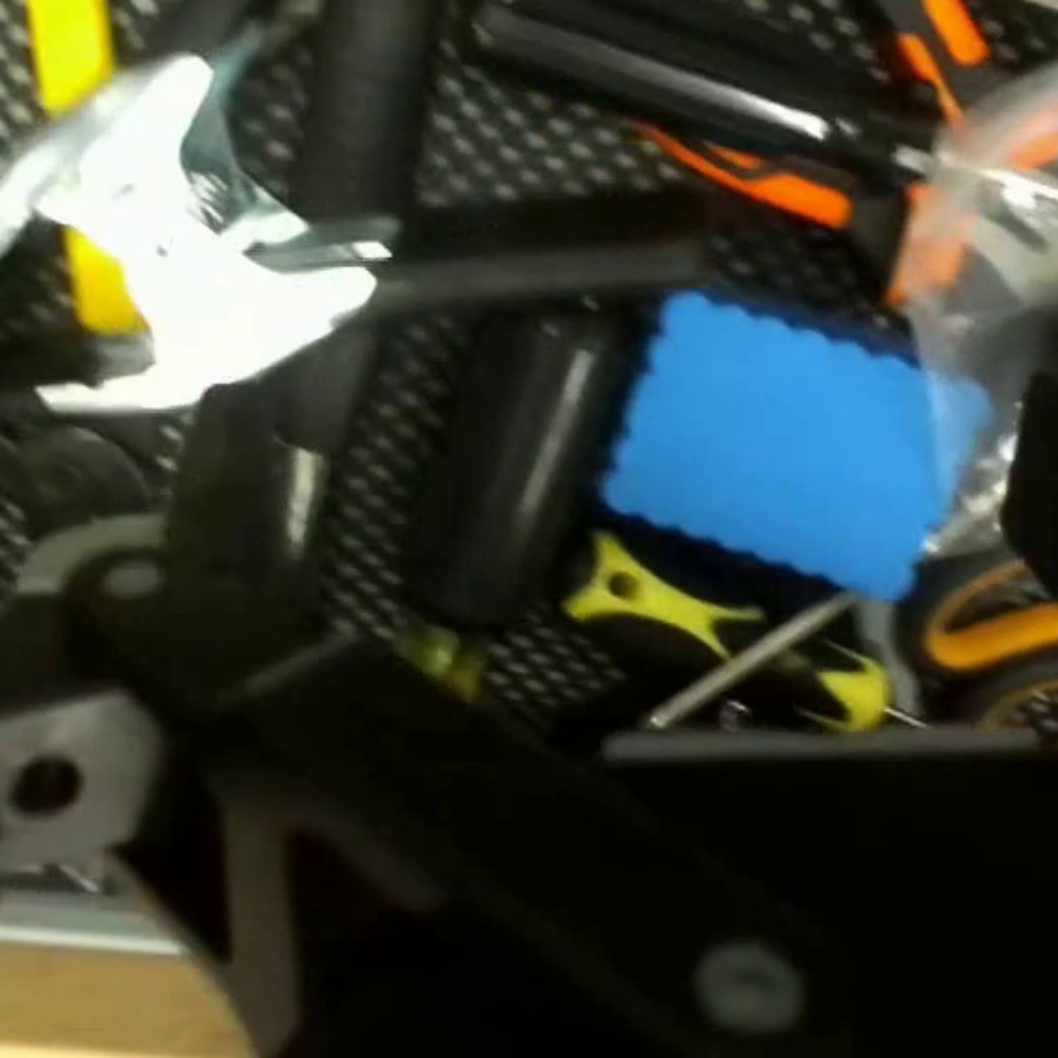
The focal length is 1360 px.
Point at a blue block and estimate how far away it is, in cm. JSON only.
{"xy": [779, 462], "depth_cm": 25.7}
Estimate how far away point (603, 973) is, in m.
0.068
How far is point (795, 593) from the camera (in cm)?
28.1
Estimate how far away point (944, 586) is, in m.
0.271
